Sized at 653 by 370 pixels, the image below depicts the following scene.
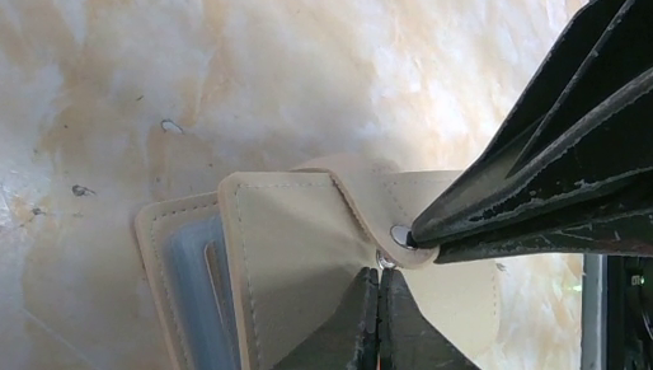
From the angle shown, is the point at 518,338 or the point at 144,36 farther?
the point at 518,338

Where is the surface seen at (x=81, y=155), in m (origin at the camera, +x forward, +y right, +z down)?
(0.136, -0.058, -0.007)

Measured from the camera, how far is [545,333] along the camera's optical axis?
26.3 centimetres

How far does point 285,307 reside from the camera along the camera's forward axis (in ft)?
0.43

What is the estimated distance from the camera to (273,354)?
0.420ft

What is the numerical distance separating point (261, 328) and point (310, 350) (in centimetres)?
4.1

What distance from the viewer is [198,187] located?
155 millimetres

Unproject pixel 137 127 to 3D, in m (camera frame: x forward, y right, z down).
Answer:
(0.147, -0.048, -0.015)

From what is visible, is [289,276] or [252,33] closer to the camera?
[289,276]

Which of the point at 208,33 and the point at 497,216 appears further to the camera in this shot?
the point at 208,33

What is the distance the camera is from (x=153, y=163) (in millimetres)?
148

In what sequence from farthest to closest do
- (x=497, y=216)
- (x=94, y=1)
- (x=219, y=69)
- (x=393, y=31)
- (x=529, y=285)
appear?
1. (x=529, y=285)
2. (x=393, y=31)
3. (x=219, y=69)
4. (x=94, y=1)
5. (x=497, y=216)

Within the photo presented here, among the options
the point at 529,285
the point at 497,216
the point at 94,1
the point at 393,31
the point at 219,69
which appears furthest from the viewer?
the point at 529,285

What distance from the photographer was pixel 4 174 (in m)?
0.12

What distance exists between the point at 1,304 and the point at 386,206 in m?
0.10

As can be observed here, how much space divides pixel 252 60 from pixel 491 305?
0.363 ft

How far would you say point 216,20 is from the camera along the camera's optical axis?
0.564 ft

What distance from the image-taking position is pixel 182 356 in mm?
140

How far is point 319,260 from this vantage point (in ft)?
0.47

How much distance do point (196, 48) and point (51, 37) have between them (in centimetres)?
3.9

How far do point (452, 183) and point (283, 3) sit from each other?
0.289 ft

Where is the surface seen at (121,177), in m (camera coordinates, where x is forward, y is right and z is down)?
(0.141, -0.050, -0.002)

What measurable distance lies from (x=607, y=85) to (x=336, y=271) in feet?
0.26
